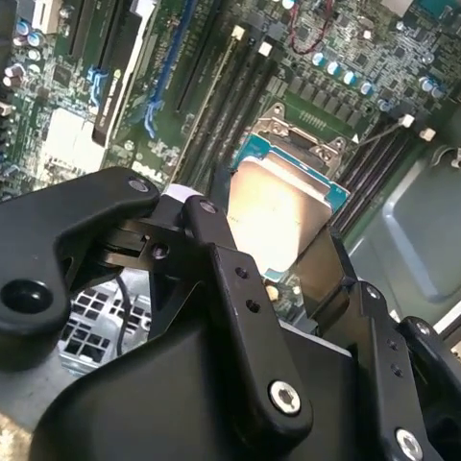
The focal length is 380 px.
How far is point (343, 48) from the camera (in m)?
0.267
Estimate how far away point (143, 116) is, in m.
0.282
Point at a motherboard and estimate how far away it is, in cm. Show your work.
Position in the image: (157, 90)
Opposite edges: (11, 99), (450, 99)
Apparent span = 450 - 11 = 439 px
Real span ≈ 33.8 cm
Depth = focal length * real span / apparent span = 380 * 33.8 / 439 = 29.3 cm
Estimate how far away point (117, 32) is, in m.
0.265
